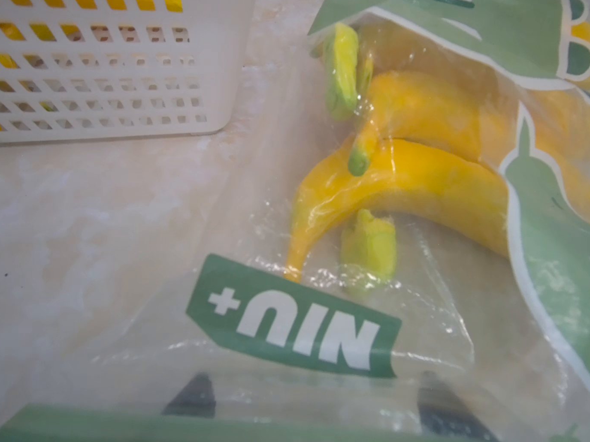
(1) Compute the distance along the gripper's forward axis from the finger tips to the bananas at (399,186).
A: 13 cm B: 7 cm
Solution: B
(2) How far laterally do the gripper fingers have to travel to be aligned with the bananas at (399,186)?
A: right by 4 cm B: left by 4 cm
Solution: A
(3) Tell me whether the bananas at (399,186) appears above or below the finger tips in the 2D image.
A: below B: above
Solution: B
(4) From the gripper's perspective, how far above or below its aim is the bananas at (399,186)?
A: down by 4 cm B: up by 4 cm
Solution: B
